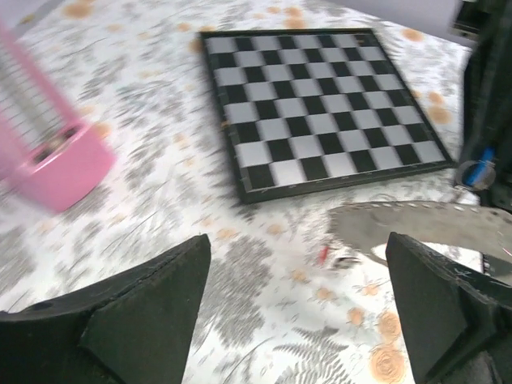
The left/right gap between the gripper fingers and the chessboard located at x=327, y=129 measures 3.7 centimetres to the right.
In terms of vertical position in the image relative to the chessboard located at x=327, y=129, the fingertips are further down.
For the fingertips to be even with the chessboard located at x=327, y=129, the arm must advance 30.7 centimetres.
